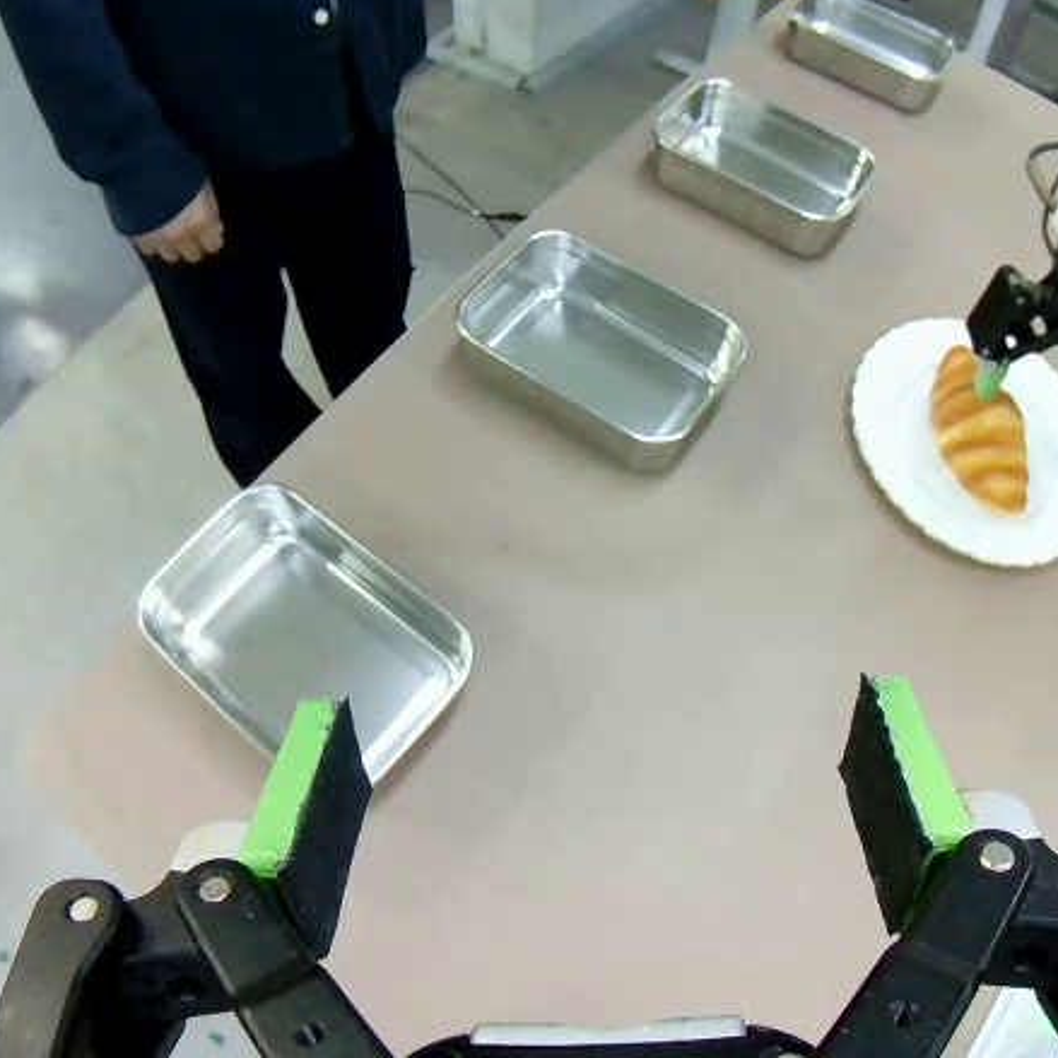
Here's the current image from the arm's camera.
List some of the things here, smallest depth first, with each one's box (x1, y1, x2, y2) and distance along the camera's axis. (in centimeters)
1. silver metal tray: [137, 484, 472, 781], 53.0 cm
2. brown croissant bread: [930, 347, 1029, 513], 57.7 cm
3. silver metal tray: [458, 231, 745, 472], 63.4 cm
4. silver metal tray: [656, 80, 875, 258], 76.2 cm

